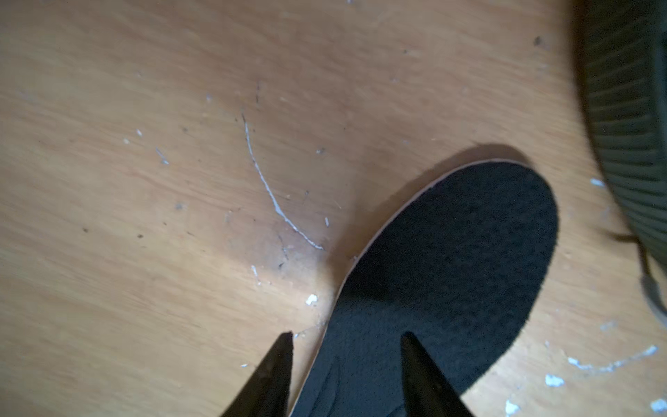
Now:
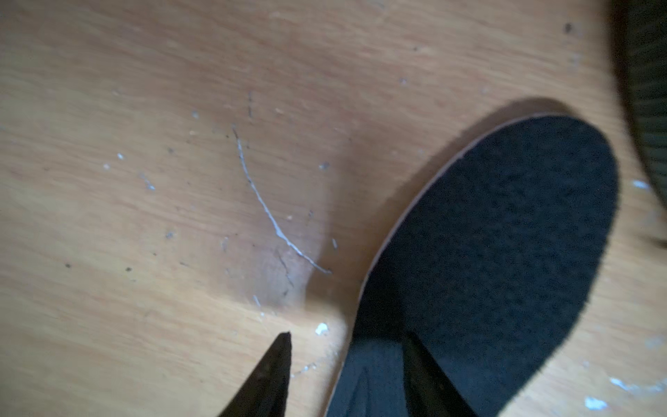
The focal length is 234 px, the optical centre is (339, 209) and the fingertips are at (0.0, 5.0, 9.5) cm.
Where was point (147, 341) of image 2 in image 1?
[153, 303]
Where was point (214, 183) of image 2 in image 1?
[222, 162]
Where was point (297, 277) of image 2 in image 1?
[291, 251]
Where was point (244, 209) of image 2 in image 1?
[248, 187]
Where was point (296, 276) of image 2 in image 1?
[291, 250]
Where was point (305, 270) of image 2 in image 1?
[299, 245]
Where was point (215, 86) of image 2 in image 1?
[228, 74]
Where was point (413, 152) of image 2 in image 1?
[399, 142]
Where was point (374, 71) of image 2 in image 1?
[368, 69]
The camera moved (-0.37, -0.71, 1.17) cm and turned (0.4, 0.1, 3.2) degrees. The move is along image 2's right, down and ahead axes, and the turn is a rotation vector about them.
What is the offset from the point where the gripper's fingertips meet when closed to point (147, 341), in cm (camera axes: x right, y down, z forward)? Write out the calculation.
Match in image 1: (153, 303)
Lens distortion: small, but non-square pixels can throw off triangulation
Depth ≈ 12.3 cm
Right of the camera ≈ -10.2 cm
Down from the camera ≈ 6.5 cm
Offset = (right, down, depth) − fingertips = (-10.2, 6.5, 12.3) − (0.0, 5.0, 9.5) = (-10.2, 1.5, 2.8) cm
Between the fingers? no
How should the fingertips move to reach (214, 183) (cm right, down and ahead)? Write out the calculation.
Match in image 1: (222, 162)
Lens distortion: small, but non-square pixels can throw off triangulation
Depth ≈ 9.9 cm
Right of the camera = (x − centre x) × depth ÷ focal length = (214 − 339) × 9.9 ÷ 234 = -5.3 cm
Down from the camera = (y − centre y) × depth ÷ focal length = (183 − 209) × 9.9 ÷ 234 = -1.1 cm
Offset = (right, down, depth) − fingertips = (-5.3, -1.1, 9.9) − (0.0, 5.0, 9.5) = (-5.3, -6.1, 0.4) cm
Between the fingers? no
